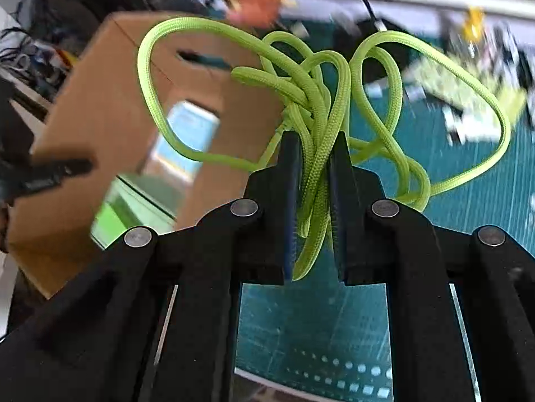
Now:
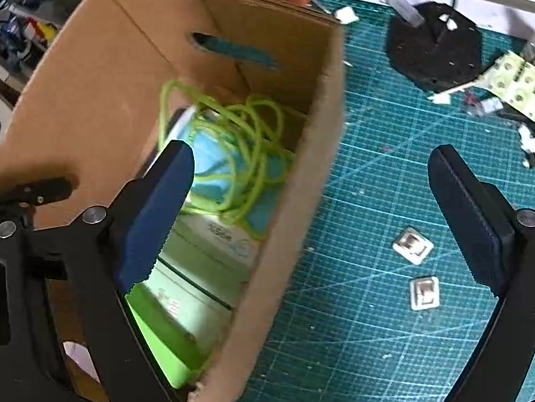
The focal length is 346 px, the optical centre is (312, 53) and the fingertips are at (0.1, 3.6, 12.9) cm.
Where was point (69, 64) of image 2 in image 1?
[89, 79]
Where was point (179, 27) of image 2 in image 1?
[173, 49]
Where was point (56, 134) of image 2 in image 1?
[81, 128]
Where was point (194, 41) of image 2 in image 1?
[181, 57]
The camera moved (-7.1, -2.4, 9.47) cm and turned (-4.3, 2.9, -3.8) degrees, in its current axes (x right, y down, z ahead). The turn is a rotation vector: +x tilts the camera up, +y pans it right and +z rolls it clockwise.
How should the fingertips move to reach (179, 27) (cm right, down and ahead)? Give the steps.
Match in image 1: (173, 49)
Lens distortion: too large to triangulate
Depth ≈ 24.5 cm
Right of the camera ≈ -9.9 cm
Down from the camera ≈ -1.9 cm
From the fingertips = (right, down, depth) - fingertips = (-9.9, -1.9, 24.5) - (0.1, 3.6, 12.9) = (-10.0, -5.5, 11.6) cm
Between the fingers? no
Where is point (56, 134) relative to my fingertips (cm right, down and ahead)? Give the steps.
Match in image 1: (81, 128)
Lens distortion: too large to triangulate
Depth ≈ 19.9 cm
Right of the camera ≈ -18.9 cm
Down from the camera ≈ 6.0 cm
From the fingertips = (right, down, depth) - fingertips = (-18.9, 6.0, 19.9) - (0.1, 3.6, 12.9) = (-19.0, 2.4, 7.0) cm
Between the fingers? no
